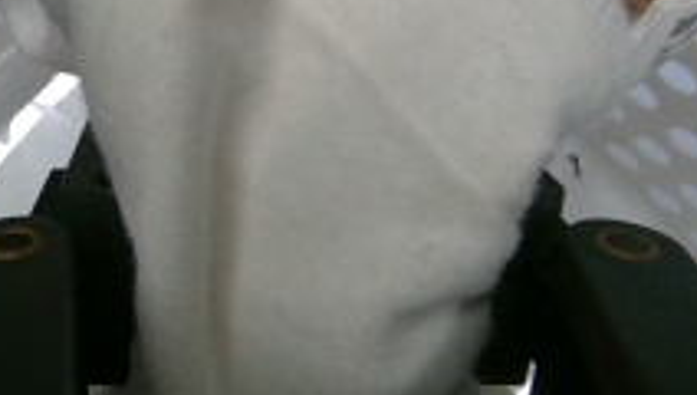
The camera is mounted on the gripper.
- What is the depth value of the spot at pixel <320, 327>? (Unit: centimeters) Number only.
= 7.1
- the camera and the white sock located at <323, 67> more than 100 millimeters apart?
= No.
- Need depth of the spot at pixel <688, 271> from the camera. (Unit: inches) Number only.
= 3.1
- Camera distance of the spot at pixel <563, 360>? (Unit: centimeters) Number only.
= 7.9
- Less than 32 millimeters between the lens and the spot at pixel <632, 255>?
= No.
